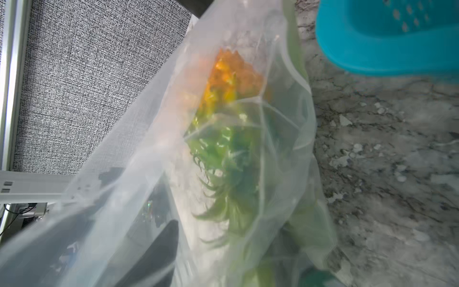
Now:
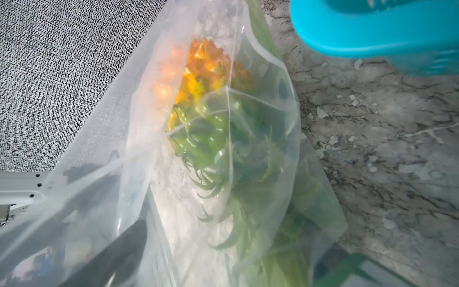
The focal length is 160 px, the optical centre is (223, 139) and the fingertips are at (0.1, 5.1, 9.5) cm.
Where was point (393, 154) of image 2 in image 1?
[424, 164]
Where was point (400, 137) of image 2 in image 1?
[431, 146]
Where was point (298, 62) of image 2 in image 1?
[319, 70]
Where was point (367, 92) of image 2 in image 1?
[394, 100]
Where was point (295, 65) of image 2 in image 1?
[316, 73]
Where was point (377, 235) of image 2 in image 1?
[407, 247]
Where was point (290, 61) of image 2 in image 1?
[311, 69]
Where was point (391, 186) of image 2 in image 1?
[422, 197]
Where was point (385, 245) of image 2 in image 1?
[416, 258]
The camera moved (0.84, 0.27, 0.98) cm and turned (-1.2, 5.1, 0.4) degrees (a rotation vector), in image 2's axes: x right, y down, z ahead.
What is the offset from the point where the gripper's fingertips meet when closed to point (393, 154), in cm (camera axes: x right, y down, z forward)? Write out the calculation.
Same point in image 1: (424, 164)
Lens distortion: small
Without the rotation = (424, 164) rotated by (1.2, -5.1, -0.4) degrees = (391, 157)
Shift in y = 157 − 154 = 3 px, too small to triangulate
Estimated depth ≈ 11.6 cm
Right of the camera = (x − centre x) × depth / focal length = (393 − 223) × 11.6 / 160 = 12.3 cm
Down from the camera = (y − centre y) × depth / focal length = (154 − 139) × 11.6 / 160 = 1.1 cm
Offset = (right, down, depth) − fingertips = (12.3, 1.1, 11.6) − (0.1, 5.1, 9.5) = (12.2, -4.0, 2.1) cm
Would closing now pinch that exact spot? no
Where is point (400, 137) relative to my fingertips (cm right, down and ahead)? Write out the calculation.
Same point in image 1: (431, 146)
Lens distortion: small
Without the rotation = (431, 146) rotated by (1.2, -5.1, -0.4) degrees = (397, 141)
Shift in y = 141 − 137 = 4 px, too small to triangulate
Estimated depth ≈ 11.5 cm
Right of the camera = (x − centre x) × depth / focal length = (400 − 223) × 11.5 / 160 = 12.7 cm
Down from the camera = (y − centre y) × depth / focal length = (137 − 139) × 11.5 / 160 = -0.1 cm
Offset = (right, down, depth) − fingertips = (12.7, -0.1, 11.5) − (0.1, 5.1, 9.5) = (12.6, -5.2, 2.0) cm
Would closing now pinch that exact spot? no
